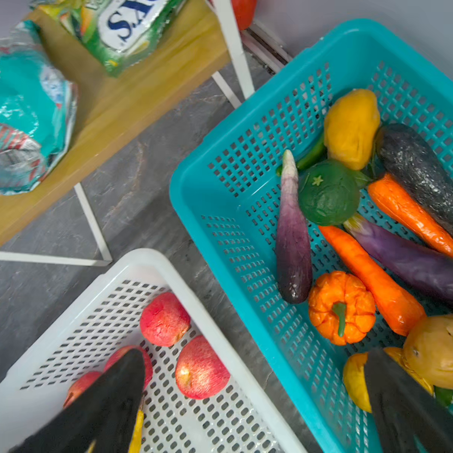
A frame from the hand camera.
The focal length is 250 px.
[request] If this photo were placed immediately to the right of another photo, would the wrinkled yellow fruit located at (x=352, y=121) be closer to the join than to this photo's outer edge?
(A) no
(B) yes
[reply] (A)
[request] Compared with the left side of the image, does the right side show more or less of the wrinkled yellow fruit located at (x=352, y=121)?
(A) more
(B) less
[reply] (A)
